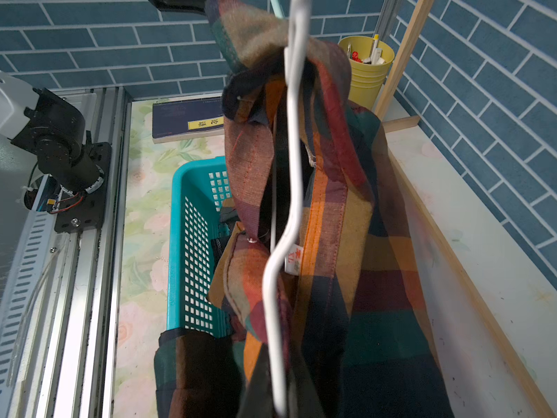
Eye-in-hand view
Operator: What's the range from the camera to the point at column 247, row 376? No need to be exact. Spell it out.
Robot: Eleven centimetres.
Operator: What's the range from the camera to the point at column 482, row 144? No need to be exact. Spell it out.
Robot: Fifty-two centimetres.
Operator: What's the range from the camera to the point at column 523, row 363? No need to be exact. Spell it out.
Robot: Thirty-five centimetres.
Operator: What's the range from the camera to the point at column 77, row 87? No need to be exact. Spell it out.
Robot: Fifty-nine centimetres.
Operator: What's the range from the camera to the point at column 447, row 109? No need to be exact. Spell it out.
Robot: Fifty-seven centimetres.
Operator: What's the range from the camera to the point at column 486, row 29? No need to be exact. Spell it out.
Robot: Forty-seven centimetres.
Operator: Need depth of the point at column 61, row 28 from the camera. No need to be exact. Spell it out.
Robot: Fifty-one centimetres.
